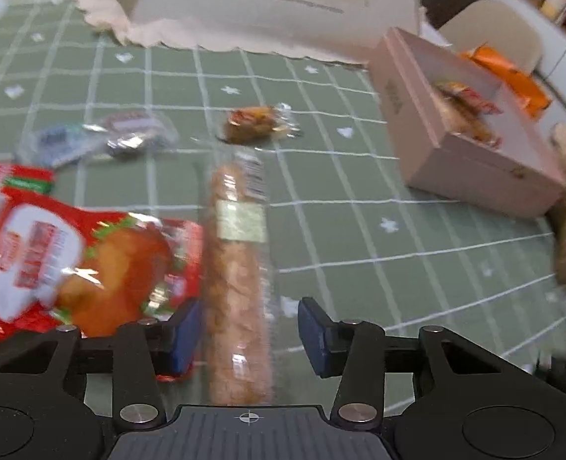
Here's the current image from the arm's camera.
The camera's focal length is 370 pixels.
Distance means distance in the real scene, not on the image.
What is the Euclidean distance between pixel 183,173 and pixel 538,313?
Approximately 13.1 in.

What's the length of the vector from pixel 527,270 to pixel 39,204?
They're about 16.0 in apart.

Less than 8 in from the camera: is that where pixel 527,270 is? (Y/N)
N.

